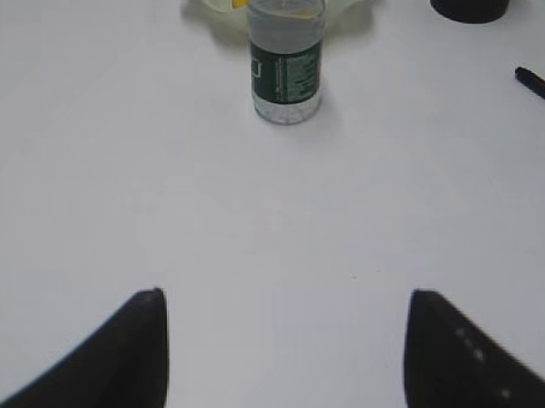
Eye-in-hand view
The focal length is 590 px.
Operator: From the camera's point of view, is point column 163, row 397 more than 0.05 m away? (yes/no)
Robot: yes
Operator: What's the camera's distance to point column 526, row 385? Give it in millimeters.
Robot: 83
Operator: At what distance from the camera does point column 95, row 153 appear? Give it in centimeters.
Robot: 48
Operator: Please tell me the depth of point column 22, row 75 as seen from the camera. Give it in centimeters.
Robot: 55
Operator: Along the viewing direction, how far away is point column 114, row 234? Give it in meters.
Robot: 0.43
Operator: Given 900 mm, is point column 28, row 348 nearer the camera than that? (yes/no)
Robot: yes
